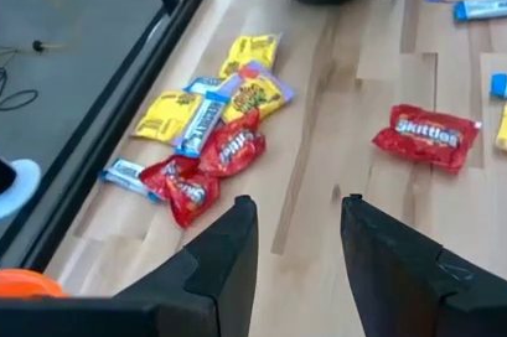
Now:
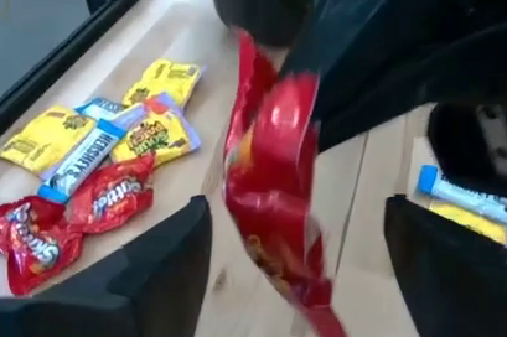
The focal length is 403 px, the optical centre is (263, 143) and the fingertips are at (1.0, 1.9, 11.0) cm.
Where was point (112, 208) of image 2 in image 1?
[236, 155]
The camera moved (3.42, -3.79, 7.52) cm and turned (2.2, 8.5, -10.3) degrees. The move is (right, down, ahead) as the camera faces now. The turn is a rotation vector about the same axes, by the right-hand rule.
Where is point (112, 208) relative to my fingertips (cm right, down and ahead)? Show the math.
In image 1: (236, 155)
Lens distortion: small
With the camera's turn undone = (236, 155) rotated by (-2.2, -8.5, 10.3) degrees = (172, 160)
Shift in x = 172 - 112 = 60 px
Pixels from centre = 172 - 263 = -91 px
Depth = (focal length · move right - pixels from centre · move ahead) / shift = (403 · 3.42 - (-91) · 7.52) / 60 = (1378.26 - (-684.32)) / 60 = 2062.58 / 60 = 34.4 cm
Right of the camera ≈ -13.0 cm
Down from the camera ≈ 5.6 cm
Offset = (right, down, depth) - fingertips = (-13.0, 5.6, 34.4) - (1.0, 1.9, 11.0) = (-14.0, 3.7, 23.4) cm
If I closed now, would that point be between the fingertips? no
